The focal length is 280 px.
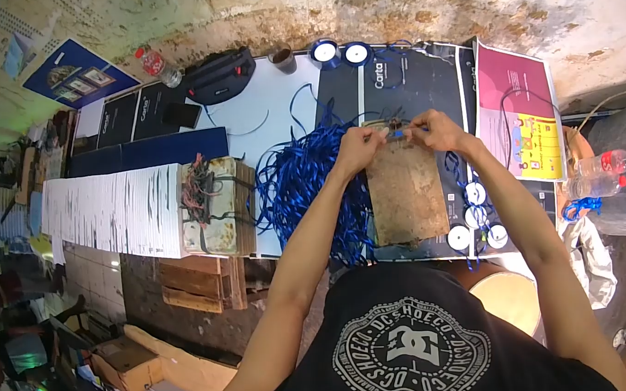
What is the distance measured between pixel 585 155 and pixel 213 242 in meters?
1.405

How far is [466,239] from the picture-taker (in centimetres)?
64.2

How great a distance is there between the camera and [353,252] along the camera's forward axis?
0.705 metres

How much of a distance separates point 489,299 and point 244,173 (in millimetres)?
890

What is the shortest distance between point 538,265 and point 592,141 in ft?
3.651

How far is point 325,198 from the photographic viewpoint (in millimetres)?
471

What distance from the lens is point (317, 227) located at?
447 millimetres

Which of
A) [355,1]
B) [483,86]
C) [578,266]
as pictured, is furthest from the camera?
[578,266]

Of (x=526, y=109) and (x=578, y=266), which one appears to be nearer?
(x=526, y=109)

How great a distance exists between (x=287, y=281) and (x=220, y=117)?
0.644 m

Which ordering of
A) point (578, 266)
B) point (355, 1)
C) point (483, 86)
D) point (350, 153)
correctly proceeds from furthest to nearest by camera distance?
point (578, 266)
point (483, 86)
point (355, 1)
point (350, 153)

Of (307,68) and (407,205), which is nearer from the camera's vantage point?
(407,205)

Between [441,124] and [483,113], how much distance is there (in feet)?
1.060

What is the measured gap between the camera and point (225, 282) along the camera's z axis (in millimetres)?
1018

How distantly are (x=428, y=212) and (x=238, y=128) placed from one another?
592 mm

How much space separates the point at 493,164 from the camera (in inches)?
15.17

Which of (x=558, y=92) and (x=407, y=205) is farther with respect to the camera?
(x=558, y=92)

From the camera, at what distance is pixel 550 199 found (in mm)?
586

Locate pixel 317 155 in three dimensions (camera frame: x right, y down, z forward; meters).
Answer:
(0.009, -0.095, 0.668)

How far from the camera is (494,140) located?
2.112 ft

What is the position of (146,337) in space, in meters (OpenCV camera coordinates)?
(-1.525, 1.215, 1.936)

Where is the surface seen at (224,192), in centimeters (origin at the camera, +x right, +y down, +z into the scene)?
(-21.3, -0.7, 65.4)

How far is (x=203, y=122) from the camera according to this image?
87.5cm
